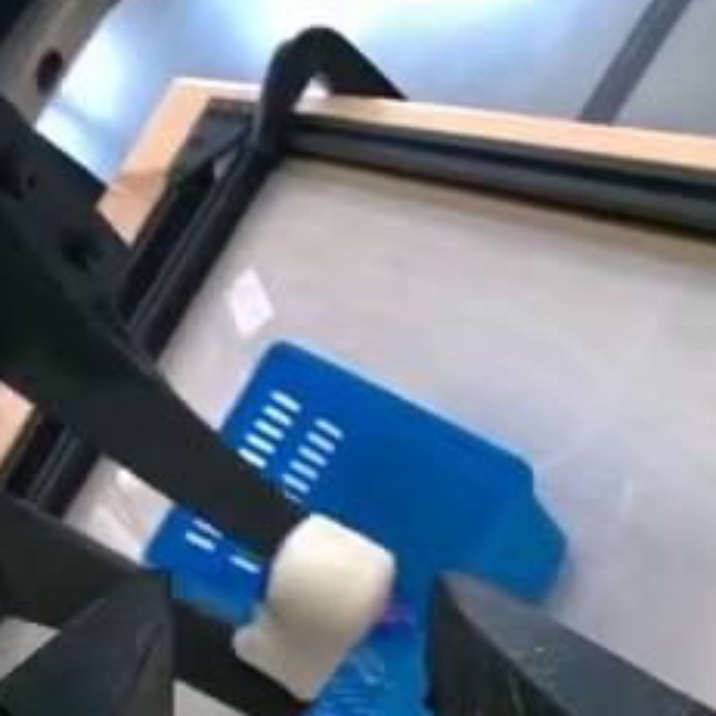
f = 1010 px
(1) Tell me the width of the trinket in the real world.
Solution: 13 mm
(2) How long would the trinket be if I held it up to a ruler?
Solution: 20 mm
